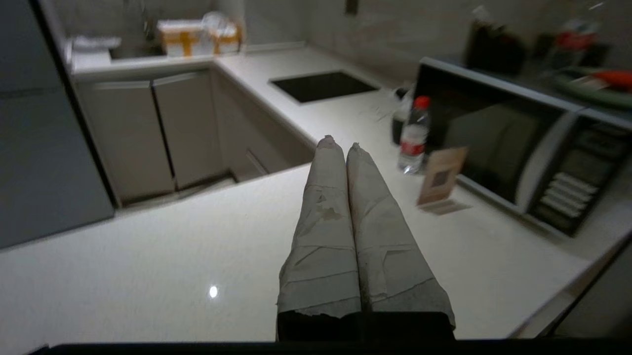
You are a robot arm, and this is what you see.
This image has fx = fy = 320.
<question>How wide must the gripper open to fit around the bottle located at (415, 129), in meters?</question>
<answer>Around 0.063 meters</answer>
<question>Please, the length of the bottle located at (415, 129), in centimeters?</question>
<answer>Around 20.8 centimeters</answer>
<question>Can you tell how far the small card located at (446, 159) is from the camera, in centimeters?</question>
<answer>Around 71.6 centimeters</answer>
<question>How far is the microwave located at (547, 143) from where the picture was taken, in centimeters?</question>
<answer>Around 64.3 centimeters</answer>
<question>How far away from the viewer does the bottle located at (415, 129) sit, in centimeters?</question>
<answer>Around 81.3 centimeters</answer>
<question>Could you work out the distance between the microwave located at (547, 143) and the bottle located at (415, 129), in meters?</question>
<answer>Around 0.282 meters</answer>
